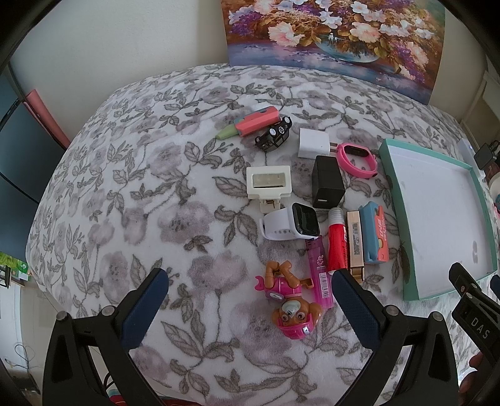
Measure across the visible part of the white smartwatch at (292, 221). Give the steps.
True span ≈ 5.7 cm
Edge pixels: (259, 223), (317, 220)
Span in the image = sqrt((317 - 259)^2 + (223 - 220)^2) = 58 px
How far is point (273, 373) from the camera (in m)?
0.15
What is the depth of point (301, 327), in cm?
13.7
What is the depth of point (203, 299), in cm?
18.8
